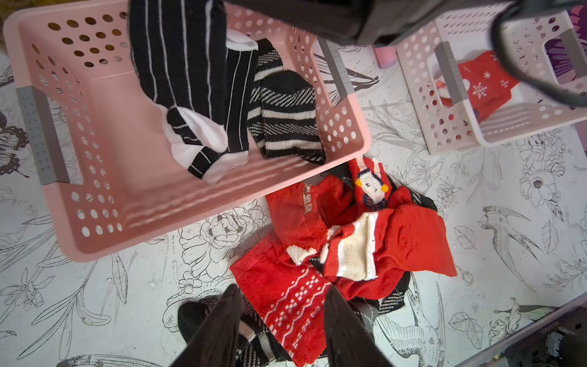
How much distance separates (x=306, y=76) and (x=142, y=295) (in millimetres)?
329

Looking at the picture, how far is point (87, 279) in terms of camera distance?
217 mm

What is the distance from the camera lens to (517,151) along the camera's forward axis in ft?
1.381

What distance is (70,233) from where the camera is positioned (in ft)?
0.499

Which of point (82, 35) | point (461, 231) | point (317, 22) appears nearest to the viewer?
point (317, 22)

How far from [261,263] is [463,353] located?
338mm

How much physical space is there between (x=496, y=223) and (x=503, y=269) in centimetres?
7.1

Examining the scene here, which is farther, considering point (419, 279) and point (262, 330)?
point (419, 279)

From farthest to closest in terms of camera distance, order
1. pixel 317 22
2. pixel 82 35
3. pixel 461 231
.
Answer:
pixel 461 231 > pixel 82 35 > pixel 317 22

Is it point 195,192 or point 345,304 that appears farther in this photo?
point 195,192

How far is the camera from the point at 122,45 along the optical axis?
0.726 feet

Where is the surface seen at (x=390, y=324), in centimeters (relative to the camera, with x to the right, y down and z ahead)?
(13.6, 18.5, 30.3)

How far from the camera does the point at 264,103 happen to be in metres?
0.278

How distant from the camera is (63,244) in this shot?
15.0 cm

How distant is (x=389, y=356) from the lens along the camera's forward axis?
29.5 centimetres

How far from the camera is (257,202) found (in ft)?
0.908

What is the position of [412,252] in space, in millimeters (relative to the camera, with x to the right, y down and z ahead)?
(146, 80, 267)

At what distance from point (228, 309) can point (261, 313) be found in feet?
0.541

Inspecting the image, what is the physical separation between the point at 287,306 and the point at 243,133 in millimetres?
201

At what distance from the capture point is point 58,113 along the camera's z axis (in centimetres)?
19.6

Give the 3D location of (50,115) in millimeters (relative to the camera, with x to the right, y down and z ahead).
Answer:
(-209, -55, 167)

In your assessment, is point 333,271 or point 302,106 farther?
point 302,106

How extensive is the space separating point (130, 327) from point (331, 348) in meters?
0.254
